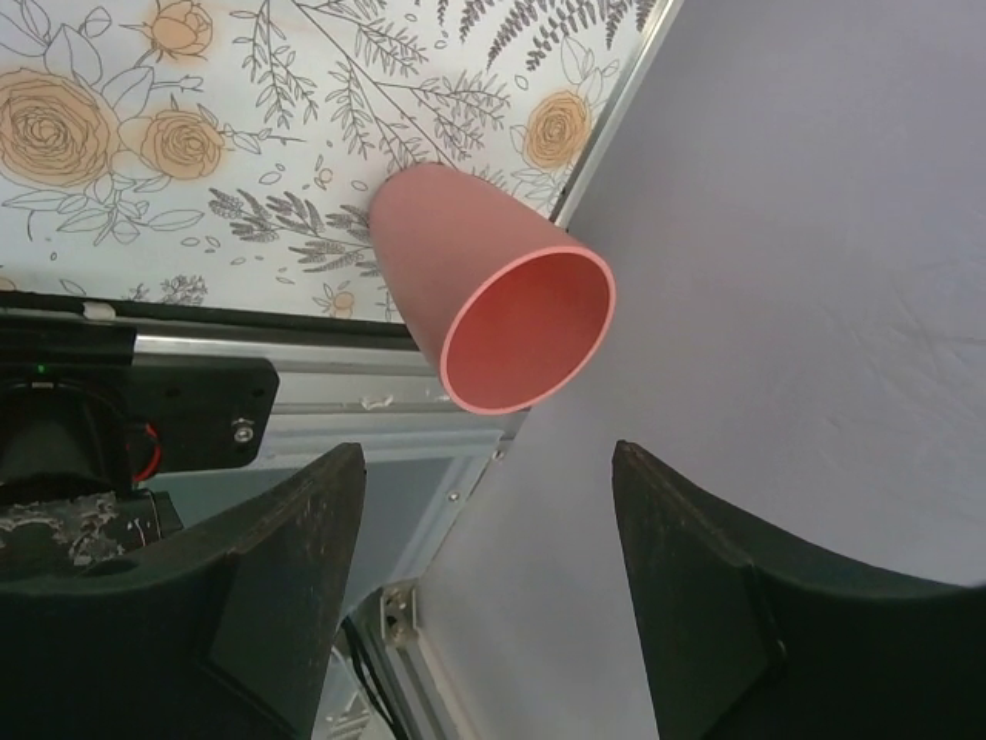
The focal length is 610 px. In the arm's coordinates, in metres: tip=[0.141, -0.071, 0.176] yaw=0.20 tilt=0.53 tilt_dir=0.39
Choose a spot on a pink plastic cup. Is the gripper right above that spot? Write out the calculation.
Pink plastic cup: pixel (504, 301)
Going straight down, the gripper lands at: (291, 177)
Error right in the picture ≈ 0.071 m
Error up in the picture ≈ -0.054 m
Picture right, in the arm's axes = (cos(yaw), sin(yaw)) = (cos(0.20), sin(0.20)) = (0.980, 0.199)
Picture up, in the arm's axes = (-sin(yaw), cos(yaw)) = (-0.199, 0.980)
Move = error right × picture right + error up × picture up = 0.071 × (0.980, 0.199) + (-0.054) × (-0.199, 0.980) = (0.080, -0.039) m
New position = tip + move = (0.141, -0.071) + (0.080, -0.039) = (0.221, -0.110) m
Distance to move = √(0.080² + (-0.039)²) = 0.089 m
Lined up (within 0.02 m)? 0.089 ≥ 0.02, so no
